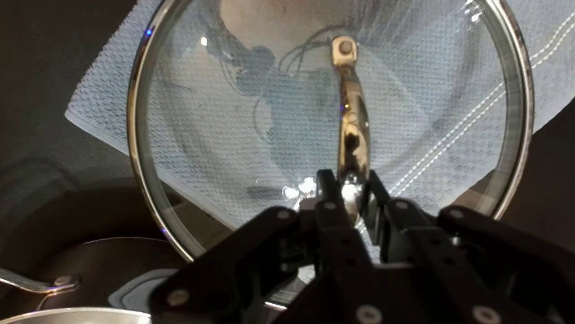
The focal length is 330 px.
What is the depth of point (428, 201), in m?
0.353
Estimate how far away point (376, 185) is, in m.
0.150
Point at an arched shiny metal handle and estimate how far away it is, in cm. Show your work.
Pixel: (354, 122)
Endpoints: (339, 130), (368, 128)
Size in the image = √((368 − 339)² + (130 − 128)²) = 29 px
Real size ≈ 1.4 cm
Depth = focal length × real size / size in the image = 330 × 1.4 / 29 = 15.9 cm
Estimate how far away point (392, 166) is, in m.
0.334
